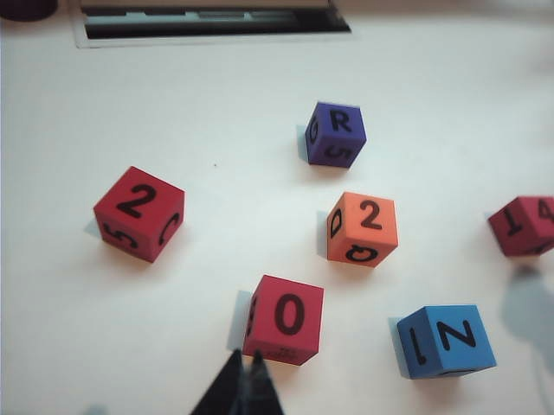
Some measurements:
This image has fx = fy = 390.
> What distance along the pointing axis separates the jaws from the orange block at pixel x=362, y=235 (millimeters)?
230 millimetres
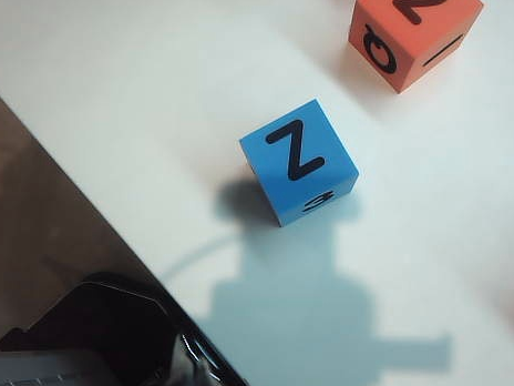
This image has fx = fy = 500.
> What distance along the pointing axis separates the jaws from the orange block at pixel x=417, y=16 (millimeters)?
233 millimetres
